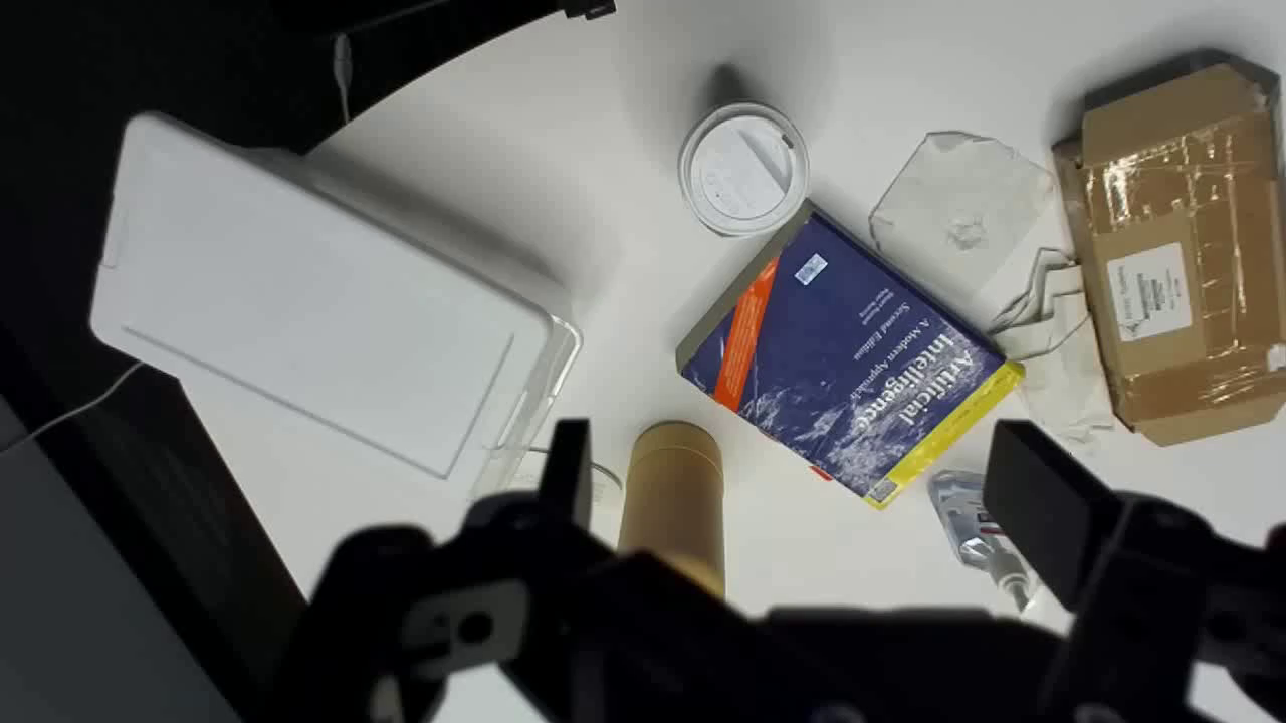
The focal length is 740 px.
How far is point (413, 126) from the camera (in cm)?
61.7
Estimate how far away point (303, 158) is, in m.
0.65
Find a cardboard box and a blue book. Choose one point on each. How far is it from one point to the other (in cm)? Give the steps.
Cardboard box: pixel (1167, 167), depth ≈ 54.9 cm
Blue book: pixel (828, 352), depth ≈ 64.4 cm
Offset across the image ≈ 26.7 cm
Depth offset = 64.4 - 54.9 = 9.5 cm
Distance = √(offset across the image² + depth offset²) = √(26.7² + 9.5²) = 28.3 cm
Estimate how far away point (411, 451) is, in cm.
64.6
